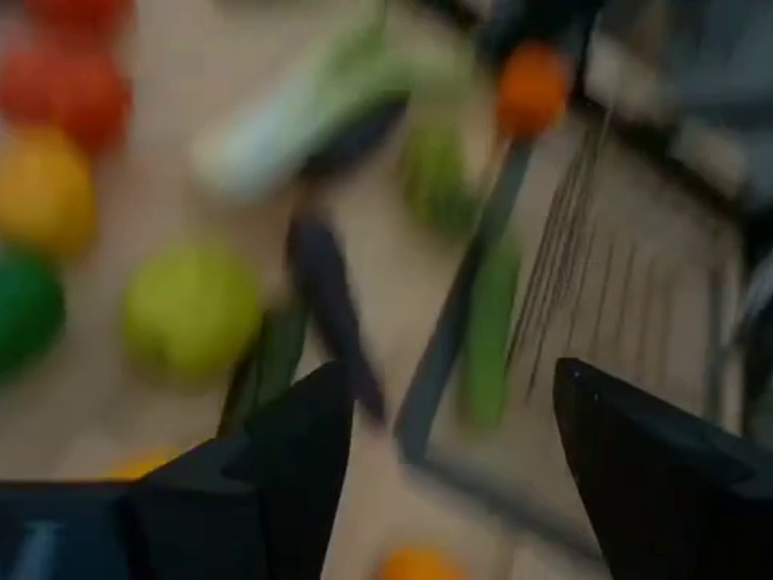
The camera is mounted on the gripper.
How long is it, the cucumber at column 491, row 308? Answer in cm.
14.9
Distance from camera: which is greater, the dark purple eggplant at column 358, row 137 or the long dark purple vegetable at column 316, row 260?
dark purple eggplant
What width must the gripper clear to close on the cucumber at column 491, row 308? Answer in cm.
3.2
